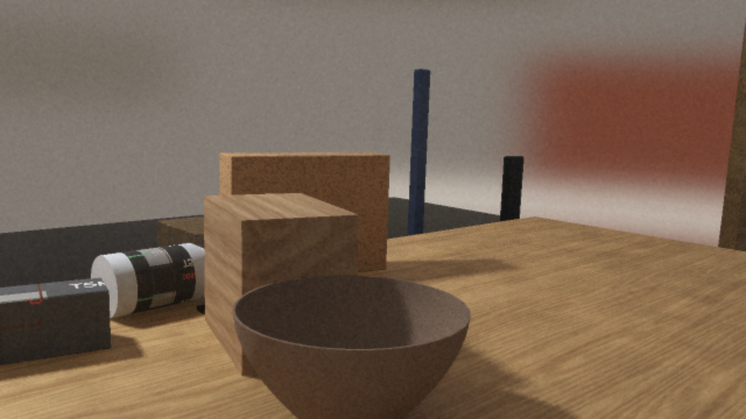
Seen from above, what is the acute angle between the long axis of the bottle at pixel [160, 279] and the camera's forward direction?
About 44°
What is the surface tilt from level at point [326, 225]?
About 90°
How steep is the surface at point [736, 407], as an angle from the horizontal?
About 0°
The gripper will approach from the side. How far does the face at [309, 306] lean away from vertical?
About 22°
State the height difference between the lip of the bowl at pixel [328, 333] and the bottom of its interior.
About 57 millimetres
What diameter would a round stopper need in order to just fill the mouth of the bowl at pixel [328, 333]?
About 120 millimetres
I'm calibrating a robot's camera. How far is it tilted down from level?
About 9°
